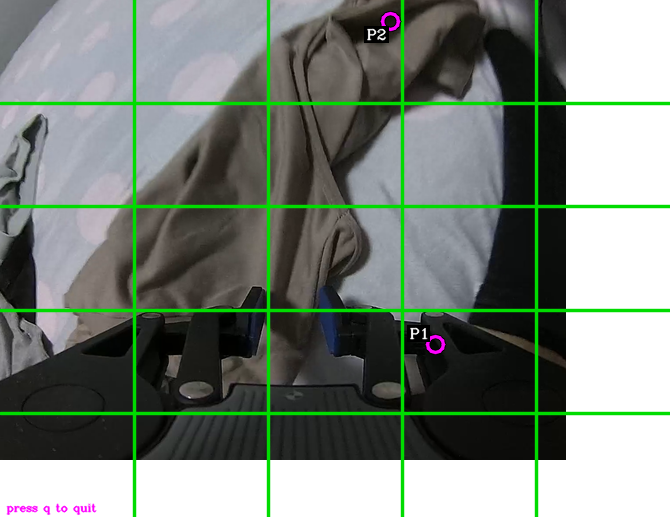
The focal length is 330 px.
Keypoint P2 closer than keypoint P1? nope
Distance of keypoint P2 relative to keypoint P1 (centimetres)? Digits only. 19.5
